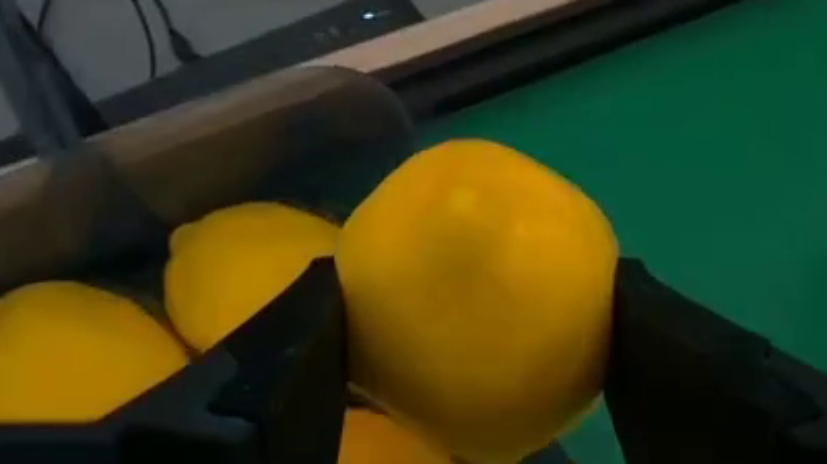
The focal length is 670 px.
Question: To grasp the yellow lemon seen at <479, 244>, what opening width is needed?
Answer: 43 mm

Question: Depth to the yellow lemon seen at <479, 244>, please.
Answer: 89 mm

